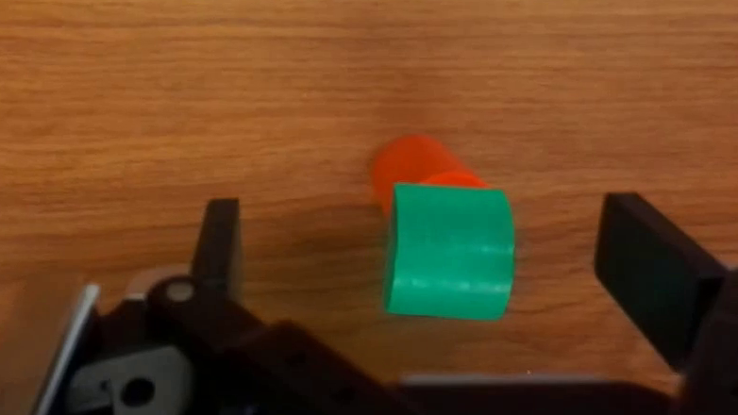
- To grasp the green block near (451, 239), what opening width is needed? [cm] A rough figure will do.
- About 3 centimetres across.
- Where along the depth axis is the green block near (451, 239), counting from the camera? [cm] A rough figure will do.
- 17 centimetres.
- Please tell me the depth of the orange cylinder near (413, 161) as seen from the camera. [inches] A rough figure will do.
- Close to 9 inches.
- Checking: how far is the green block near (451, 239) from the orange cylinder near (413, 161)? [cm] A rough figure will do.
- Just about 6 centimetres.
